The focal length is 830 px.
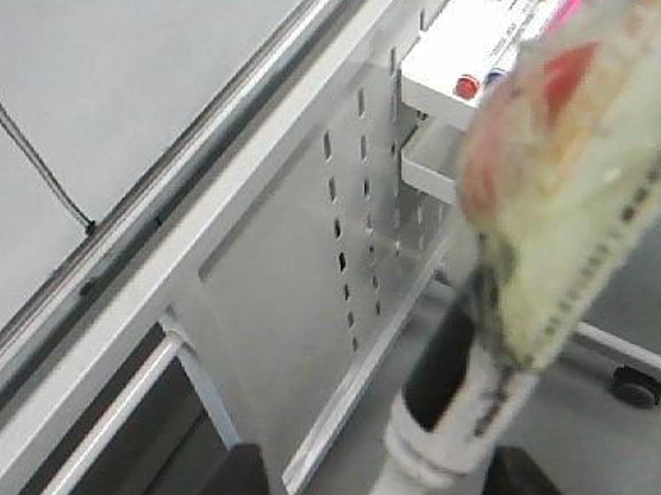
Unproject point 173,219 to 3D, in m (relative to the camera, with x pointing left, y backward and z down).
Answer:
(0.070, -0.380, -0.012)

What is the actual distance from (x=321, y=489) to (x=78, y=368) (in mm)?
805

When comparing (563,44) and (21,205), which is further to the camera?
(21,205)

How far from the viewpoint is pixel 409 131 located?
624 millimetres

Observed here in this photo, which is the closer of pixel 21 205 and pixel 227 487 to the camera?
pixel 227 487

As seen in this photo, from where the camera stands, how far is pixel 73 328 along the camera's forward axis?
13.68 inches

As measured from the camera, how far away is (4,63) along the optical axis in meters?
0.259

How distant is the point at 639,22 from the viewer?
88 mm

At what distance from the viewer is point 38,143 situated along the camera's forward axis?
0.284 metres

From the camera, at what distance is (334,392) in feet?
2.388

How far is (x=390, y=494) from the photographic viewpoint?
12.0 centimetres

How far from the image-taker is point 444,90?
55.0 centimetres

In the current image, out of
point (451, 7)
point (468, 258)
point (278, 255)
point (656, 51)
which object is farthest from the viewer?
point (451, 7)

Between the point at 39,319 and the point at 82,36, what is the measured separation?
0.343 feet

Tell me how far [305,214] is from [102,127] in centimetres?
21.8

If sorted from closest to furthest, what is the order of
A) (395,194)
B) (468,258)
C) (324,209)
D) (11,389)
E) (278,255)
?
1. (468,258)
2. (11,389)
3. (278,255)
4. (324,209)
5. (395,194)

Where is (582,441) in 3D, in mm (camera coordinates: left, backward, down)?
(-344, -1124, 266)

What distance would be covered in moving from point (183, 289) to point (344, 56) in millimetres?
153

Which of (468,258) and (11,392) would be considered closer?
(468,258)

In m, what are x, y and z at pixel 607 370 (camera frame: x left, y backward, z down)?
(-0.398, -1.180, 0.177)

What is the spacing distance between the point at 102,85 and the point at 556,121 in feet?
0.768

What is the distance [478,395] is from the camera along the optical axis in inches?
4.31

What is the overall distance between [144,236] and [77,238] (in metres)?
0.043
